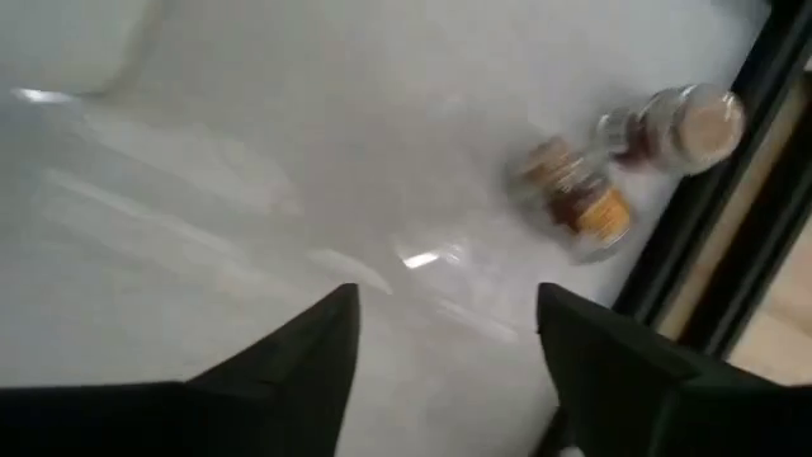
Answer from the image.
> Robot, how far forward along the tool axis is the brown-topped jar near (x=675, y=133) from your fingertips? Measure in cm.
10.5
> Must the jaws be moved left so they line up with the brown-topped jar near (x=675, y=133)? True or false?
False.
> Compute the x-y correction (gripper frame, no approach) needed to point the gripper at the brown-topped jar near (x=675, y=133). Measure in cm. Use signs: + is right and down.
11.6, -3.0
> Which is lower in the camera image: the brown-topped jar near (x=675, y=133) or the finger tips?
The finger tips.
